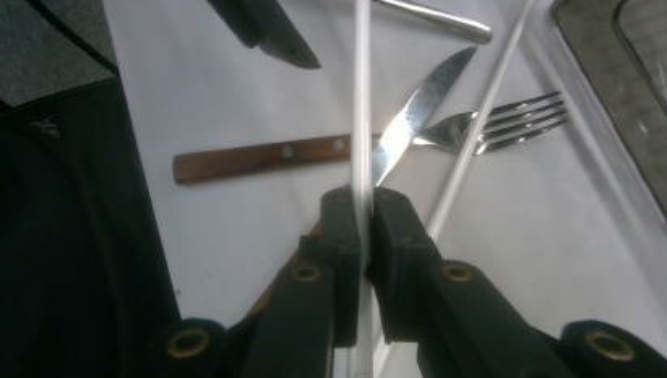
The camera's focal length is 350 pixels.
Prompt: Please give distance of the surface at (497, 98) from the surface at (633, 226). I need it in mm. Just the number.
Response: 95

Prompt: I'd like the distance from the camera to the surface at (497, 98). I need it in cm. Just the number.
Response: 19.8

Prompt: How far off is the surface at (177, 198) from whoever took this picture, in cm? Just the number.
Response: 18.9

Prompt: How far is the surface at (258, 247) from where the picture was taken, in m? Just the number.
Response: 0.182

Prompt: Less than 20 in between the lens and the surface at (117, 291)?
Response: yes

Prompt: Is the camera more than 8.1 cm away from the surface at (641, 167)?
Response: yes

